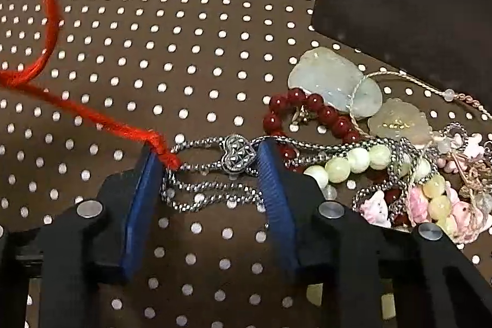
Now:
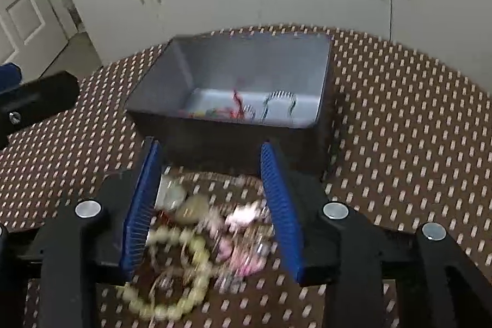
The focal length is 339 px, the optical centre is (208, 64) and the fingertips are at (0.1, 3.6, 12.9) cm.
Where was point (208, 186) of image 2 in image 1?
[408, 91]
